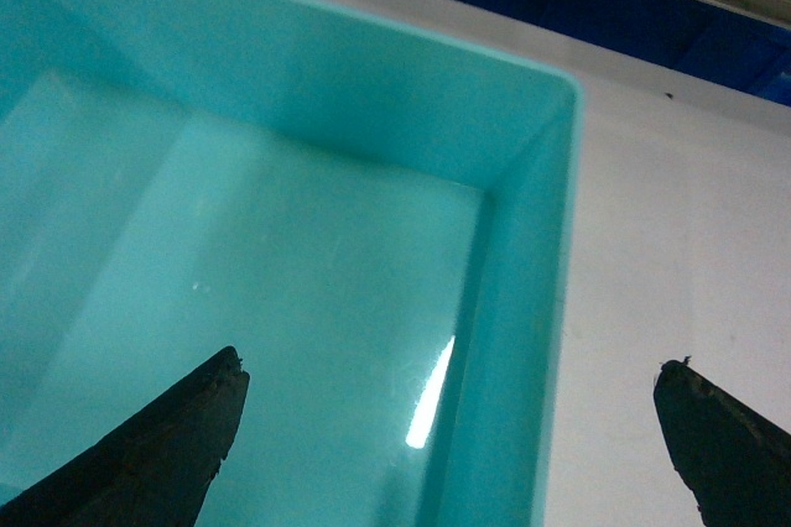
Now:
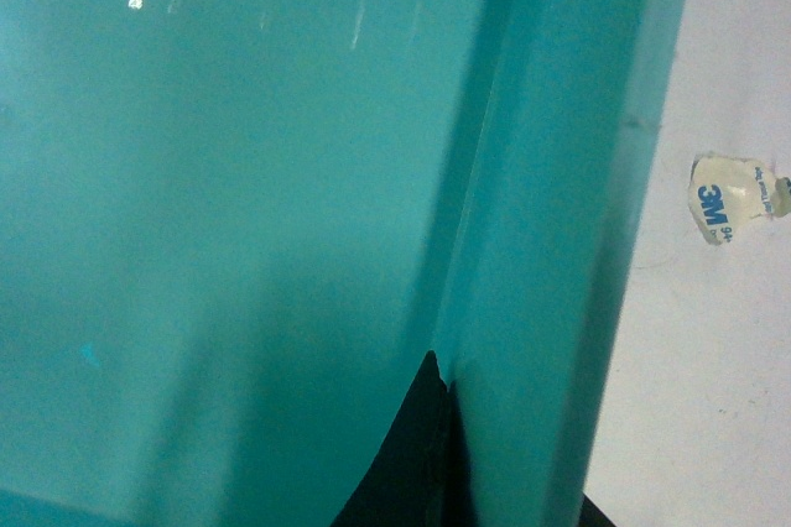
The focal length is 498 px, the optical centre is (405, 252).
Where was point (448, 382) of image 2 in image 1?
on the gripper
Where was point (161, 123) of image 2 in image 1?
[378, 363]
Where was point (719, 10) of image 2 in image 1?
[674, 326]
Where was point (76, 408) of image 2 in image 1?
out of view
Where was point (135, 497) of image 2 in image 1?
out of view
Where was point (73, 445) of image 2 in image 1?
out of view
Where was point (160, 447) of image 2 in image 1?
out of view
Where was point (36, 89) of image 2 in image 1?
[302, 336]
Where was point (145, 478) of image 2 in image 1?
out of view
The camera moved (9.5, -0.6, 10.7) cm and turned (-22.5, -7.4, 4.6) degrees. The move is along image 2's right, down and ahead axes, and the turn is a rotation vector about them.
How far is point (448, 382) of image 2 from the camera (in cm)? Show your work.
Same point in image 1: it moves with the camera, so can't triangulate
Depth ≈ 8.9 cm
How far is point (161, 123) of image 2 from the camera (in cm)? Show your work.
Same point in image 1: (378, 363)
Lens distortion: small
Corrected for the turn = (378, 363) rotated by (22.5, 7.4, -4.6) degrees = (444, 164)
Parallax in x = 444 - 161 = 283 px
Pixels from centre = 444 - 405 = 39 px
Depth = (focal length × move right - pixels from centre × move ahead) / parallax = (498 × 9.5 - 39 × 10.7) / 283 = (4731 - 417.3) / 283 = 4313.7 / 283 = 15.2 cm
